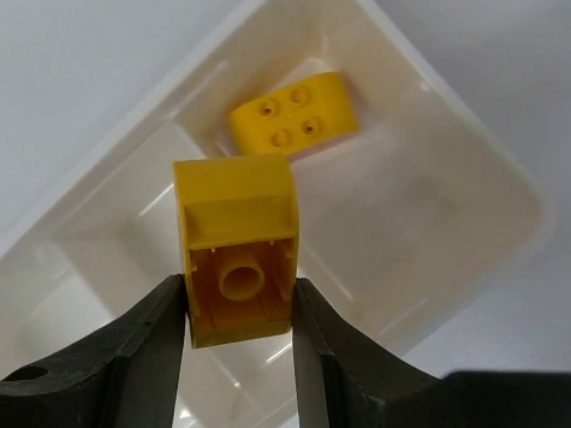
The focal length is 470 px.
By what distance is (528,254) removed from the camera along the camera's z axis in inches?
6.91

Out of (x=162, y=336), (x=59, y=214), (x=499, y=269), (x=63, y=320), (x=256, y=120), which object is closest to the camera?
(x=162, y=336)

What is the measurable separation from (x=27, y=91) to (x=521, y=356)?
338 millimetres

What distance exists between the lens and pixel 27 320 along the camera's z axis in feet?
0.98

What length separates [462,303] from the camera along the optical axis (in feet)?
0.58

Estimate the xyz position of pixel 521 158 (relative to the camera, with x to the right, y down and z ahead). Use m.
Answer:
(0.127, -0.030, 0.263)

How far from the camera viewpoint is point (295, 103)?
0.23 m

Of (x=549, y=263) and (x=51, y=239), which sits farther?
(x=549, y=263)

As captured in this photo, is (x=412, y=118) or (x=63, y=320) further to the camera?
(x=63, y=320)

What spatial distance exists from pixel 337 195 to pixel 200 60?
0.12 metres

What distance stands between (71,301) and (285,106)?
0.19m

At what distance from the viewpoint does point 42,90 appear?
292 millimetres

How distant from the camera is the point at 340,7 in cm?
19.6

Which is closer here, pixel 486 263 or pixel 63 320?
pixel 486 263

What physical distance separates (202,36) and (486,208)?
0.602ft

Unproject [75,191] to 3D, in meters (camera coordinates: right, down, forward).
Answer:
(-0.092, -0.010, 0.201)

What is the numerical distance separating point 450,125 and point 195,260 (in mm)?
120

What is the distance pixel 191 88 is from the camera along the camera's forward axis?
19.9cm

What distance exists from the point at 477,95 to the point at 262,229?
19.0cm

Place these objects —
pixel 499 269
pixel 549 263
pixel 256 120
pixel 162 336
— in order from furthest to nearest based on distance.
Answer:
1. pixel 549 263
2. pixel 256 120
3. pixel 499 269
4. pixel 162 336

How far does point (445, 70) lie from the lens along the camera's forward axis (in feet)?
0.87

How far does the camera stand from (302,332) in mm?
110

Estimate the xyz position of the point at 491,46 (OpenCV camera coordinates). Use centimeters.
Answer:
(11.1, -9.0, 26.2)
